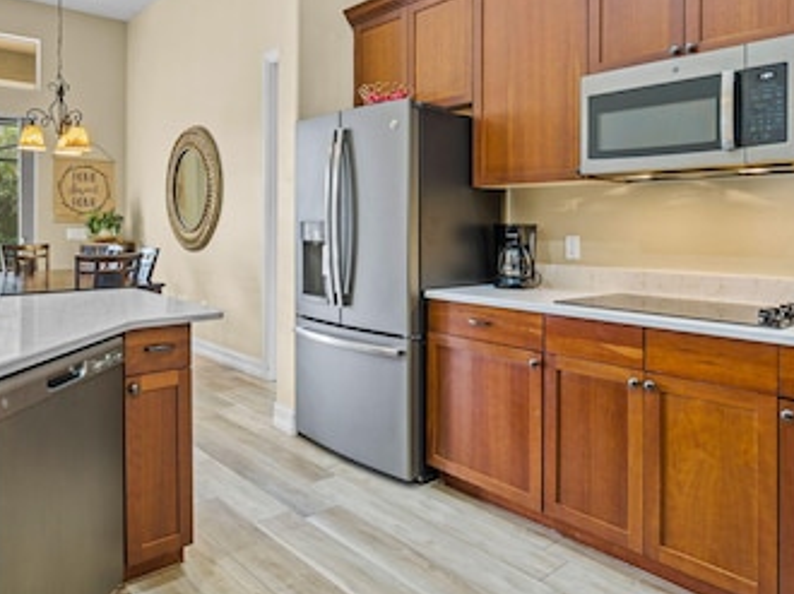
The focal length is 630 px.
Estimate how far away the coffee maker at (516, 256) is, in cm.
299.4
